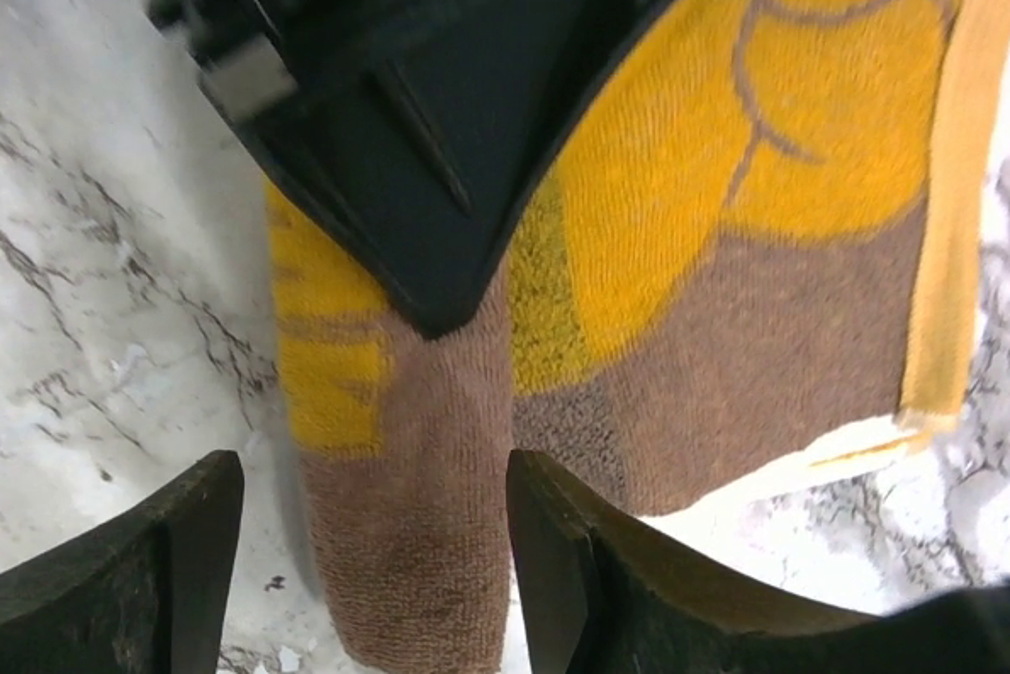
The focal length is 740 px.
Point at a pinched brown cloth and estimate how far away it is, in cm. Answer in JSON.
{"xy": [725, 316], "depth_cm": 19.6}
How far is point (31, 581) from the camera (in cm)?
8.2
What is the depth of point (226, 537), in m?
0.13
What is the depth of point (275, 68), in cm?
9.1
